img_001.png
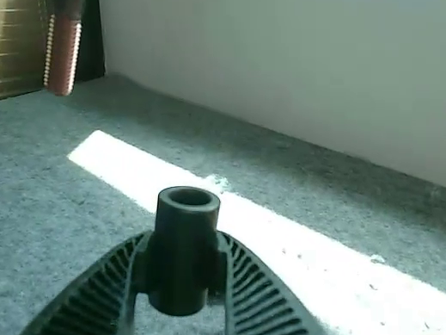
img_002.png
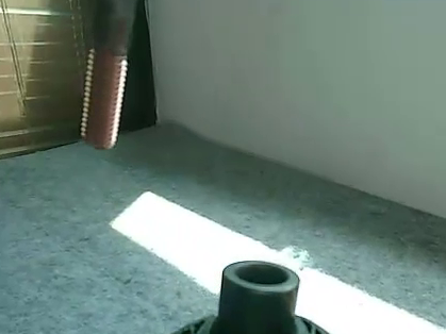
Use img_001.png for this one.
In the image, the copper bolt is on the left.
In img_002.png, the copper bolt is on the left.
